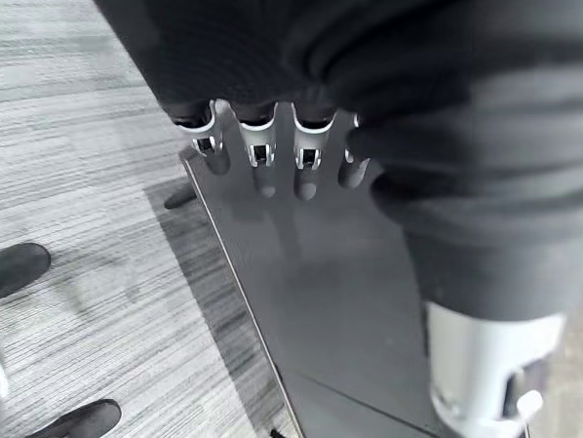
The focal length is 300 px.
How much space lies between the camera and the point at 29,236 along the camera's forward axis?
522 millimetres

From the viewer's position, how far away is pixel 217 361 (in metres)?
0.705

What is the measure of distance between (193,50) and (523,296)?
3.50 inches

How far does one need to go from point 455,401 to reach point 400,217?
0.188 ft

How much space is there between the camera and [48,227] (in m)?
0.540

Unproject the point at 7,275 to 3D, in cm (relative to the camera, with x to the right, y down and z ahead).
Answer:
(-44.3, 8.8, 46.4)

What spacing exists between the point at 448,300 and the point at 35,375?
0.693 metres

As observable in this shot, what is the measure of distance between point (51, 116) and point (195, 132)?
0.612 meters

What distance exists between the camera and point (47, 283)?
52.8 cm

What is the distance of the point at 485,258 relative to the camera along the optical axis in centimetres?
6.0

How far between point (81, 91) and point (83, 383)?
1.807 feet

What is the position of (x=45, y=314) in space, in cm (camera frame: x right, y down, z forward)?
(-43.3, 16.9, 52.1)

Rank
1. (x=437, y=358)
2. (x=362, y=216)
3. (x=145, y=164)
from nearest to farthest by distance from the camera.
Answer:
(x=437, y=358)
(x=362, y=216)
(x=145, y=164)

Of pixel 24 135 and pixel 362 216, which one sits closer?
pixel 362 216

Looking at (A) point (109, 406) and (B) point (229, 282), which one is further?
(B) point (229, 282)

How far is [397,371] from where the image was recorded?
321mm

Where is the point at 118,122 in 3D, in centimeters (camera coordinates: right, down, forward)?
(-34.9, -19.3, 62.8)

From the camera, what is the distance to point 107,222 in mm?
596

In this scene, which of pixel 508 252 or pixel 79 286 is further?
pixel 79 286

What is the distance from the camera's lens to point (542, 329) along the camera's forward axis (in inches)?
2.48

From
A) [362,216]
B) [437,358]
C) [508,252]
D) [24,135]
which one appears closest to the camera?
[508,252]

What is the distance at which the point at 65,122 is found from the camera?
1.889 feet

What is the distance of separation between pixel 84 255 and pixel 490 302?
0.664 meters
